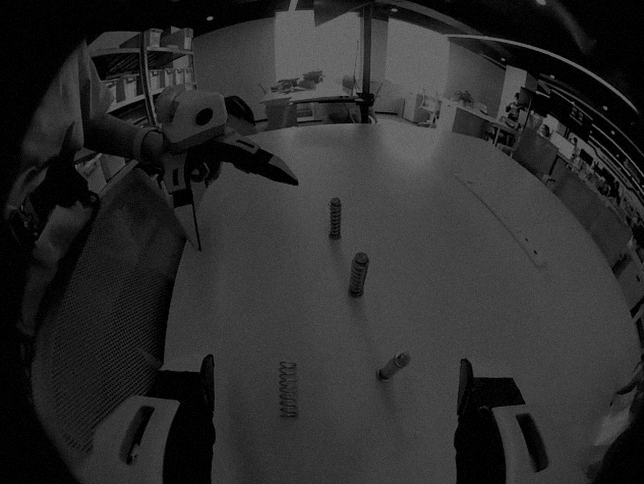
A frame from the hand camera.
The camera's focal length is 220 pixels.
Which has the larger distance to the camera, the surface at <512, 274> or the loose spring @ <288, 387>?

the surface at <512, 274>

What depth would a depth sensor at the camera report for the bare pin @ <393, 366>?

roughly 0.13 metres

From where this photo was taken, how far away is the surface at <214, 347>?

roughly 0.18 metres

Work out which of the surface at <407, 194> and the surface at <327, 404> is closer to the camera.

the surface at <327, 404>

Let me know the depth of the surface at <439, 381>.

roughly 0.15 metres

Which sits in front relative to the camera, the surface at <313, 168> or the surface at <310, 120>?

the surface at <313, 168>

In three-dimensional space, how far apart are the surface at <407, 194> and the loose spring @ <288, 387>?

roughly 0.36 metres

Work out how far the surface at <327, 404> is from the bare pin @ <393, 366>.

roughly 0.07 metres

